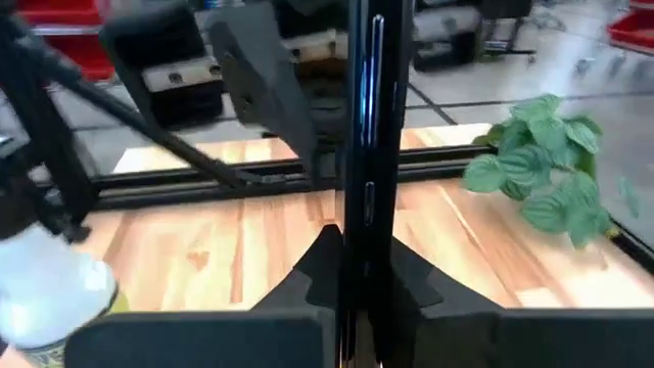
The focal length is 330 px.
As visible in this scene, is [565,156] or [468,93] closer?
[565,156]

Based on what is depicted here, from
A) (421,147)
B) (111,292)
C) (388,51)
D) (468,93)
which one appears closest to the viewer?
(388,51)

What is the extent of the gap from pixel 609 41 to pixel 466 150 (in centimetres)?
416.9

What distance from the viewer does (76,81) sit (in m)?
0.381

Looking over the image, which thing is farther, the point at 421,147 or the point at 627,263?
the point at 421,147

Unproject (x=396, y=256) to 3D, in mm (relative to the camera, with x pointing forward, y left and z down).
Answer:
(79, -17, 17)

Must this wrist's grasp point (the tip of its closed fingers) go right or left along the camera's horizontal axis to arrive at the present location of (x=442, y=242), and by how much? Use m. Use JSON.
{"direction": "right", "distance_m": 0.151}

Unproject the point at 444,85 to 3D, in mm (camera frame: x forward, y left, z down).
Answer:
(3273, -1194, -994)

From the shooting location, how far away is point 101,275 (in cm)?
24.2

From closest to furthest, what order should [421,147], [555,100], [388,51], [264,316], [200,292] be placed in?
1. [264,316]
2. [388,51]
3. [200,292]
4. [555,100]
5. [421,147]

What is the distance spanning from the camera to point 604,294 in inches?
15.00

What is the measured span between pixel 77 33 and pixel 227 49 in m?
2.511

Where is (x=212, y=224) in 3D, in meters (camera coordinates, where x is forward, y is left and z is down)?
(0.473, 0.161, 0.056)

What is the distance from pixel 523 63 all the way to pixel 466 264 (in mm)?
4344

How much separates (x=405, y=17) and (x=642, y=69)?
15.852ft

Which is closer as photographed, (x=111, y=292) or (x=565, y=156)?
(x=111, y=292)

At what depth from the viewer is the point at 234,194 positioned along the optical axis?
1.679 ft

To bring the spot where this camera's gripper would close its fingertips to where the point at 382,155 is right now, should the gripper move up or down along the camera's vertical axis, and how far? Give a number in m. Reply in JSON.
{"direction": "up", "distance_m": 0.025}

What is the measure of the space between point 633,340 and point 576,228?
0.471 metres

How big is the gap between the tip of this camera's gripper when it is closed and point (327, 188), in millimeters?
422

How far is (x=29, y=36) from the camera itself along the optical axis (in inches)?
14.43

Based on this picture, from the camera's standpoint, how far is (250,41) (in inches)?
5.44

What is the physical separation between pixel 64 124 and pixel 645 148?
322.5 centimetres

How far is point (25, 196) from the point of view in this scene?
0.599 ft

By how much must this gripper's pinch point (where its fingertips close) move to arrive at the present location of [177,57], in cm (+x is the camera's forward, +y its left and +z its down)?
(5.8, 8.5, -8.3)

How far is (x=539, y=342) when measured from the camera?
0.034 m

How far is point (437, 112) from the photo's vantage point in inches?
107.81
